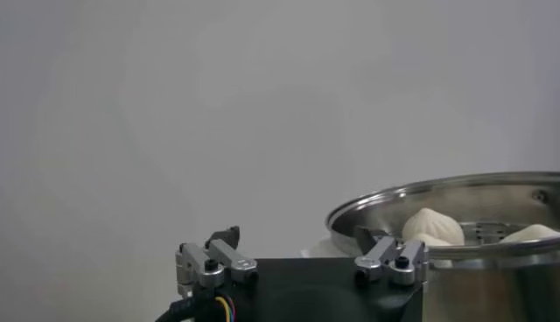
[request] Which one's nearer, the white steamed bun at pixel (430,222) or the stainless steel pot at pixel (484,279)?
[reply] The stainless steel pot is closer to the camera.
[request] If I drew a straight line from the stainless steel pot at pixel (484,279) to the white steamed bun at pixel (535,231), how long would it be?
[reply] Looks like 108 millimeters.
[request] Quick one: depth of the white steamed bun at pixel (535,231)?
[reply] Around 258 millimeters.
